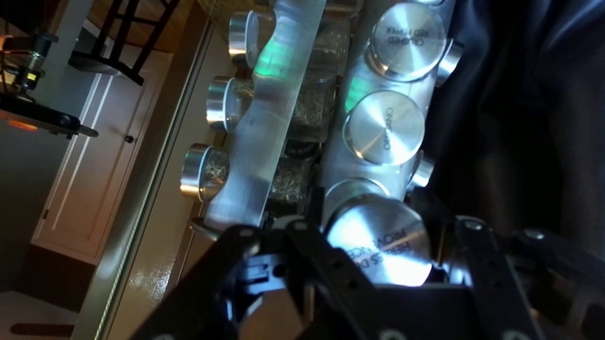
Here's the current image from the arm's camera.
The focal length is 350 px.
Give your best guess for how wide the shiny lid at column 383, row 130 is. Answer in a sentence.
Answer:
That'd be about 41 mm.
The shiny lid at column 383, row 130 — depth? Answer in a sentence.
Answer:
Its depth is about 190 mm.
